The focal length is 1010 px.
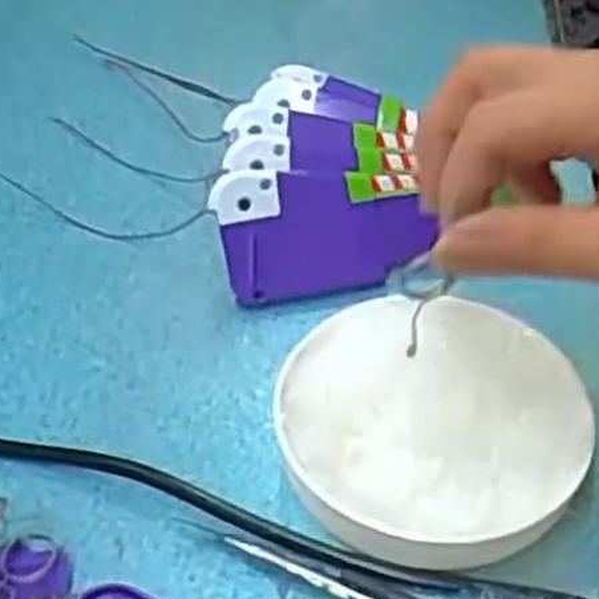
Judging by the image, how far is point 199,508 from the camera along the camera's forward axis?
339mm

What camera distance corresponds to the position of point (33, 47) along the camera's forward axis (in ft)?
1.784

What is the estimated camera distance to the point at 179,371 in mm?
390

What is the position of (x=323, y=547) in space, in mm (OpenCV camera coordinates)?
(8, 82, 328)

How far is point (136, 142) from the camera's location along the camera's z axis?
1.588 feet

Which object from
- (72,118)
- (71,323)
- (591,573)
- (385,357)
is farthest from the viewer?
(72,118)

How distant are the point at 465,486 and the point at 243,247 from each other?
131 millimetres

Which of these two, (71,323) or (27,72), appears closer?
(71,323)

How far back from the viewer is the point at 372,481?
0.345 m

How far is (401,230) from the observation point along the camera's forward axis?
1.348 feet

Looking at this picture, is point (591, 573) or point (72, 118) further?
point (72, 118)

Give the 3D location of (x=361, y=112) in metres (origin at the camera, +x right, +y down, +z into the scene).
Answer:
(0.028, -0.083, 0.454)

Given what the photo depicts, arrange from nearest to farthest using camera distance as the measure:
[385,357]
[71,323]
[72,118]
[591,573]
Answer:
[591,573] → [385,357] → [71,323] → [72,118]

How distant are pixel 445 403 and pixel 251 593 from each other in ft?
0.310

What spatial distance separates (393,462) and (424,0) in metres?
0.376

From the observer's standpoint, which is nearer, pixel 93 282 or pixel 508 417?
pixel 508 417

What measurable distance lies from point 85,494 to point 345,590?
0.331 ft

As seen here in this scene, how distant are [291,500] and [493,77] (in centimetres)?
15.3

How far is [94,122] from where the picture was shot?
1.631 ft

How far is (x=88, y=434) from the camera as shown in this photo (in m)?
0.369

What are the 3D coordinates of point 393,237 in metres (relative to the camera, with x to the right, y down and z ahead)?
(0.038, -0.025, 0.411)

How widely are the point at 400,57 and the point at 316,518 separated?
372 millimetres

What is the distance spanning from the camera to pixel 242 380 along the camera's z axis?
1.265ft
